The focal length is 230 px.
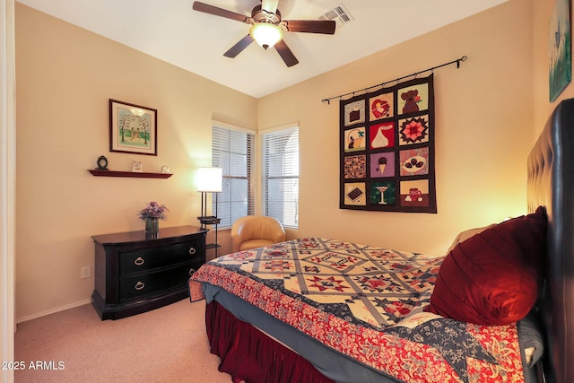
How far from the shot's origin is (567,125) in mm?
759

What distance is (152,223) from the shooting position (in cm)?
263

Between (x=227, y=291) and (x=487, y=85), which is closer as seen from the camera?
(x=227, y=291)

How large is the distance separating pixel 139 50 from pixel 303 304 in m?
3.36

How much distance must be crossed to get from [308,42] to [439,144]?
1.80m

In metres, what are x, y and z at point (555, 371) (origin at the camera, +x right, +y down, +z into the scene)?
(0.86, 0.58, 0.75)

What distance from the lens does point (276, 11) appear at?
2004 mm

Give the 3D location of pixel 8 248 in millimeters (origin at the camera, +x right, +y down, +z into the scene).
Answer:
(-778, 160, 653)

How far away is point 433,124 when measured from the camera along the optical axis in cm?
238

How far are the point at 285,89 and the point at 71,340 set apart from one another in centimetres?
384

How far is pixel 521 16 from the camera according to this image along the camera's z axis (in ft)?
6.49

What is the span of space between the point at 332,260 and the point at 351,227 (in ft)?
3.97

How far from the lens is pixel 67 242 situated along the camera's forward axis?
2.37 metres

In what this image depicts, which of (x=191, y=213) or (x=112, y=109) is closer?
(x=112, y=109)

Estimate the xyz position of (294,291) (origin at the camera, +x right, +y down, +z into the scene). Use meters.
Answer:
(0.04, 0.57, 1.33)

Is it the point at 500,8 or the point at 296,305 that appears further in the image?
the point at 500,8

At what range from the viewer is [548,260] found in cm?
84

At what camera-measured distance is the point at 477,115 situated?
7.20 ft

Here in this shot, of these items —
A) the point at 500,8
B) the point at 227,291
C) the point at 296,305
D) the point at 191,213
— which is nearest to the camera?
the point at 296,305

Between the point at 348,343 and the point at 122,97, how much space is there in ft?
10.7

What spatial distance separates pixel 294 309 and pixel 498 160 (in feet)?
7.37

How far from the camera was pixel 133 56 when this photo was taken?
2781 millimetres

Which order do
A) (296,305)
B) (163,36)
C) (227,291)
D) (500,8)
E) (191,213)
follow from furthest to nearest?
(191,213)
(163,36)
(500,8)
(227,291)
(296,305)
